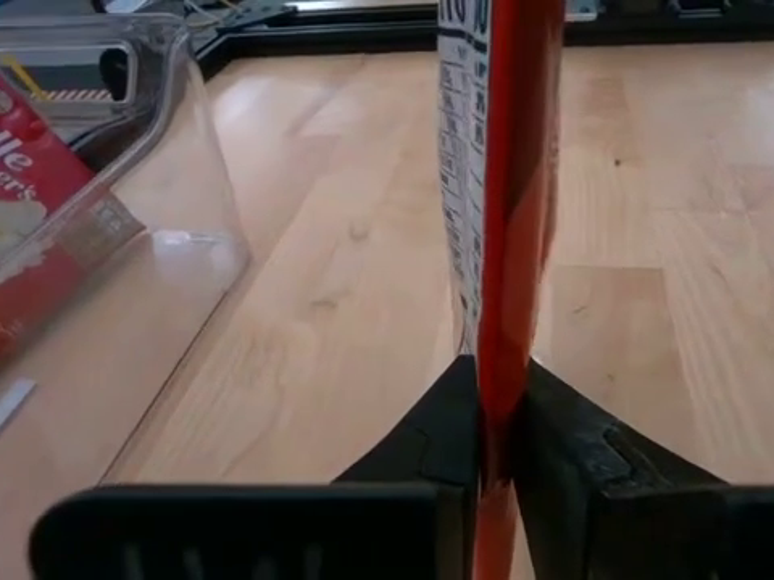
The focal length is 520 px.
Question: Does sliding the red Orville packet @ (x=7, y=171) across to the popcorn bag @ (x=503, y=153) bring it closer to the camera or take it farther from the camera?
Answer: Closer

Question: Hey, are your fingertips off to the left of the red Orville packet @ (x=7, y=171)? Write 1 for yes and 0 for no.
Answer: 0

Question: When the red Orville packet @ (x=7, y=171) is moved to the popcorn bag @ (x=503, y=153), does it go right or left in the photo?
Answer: Right

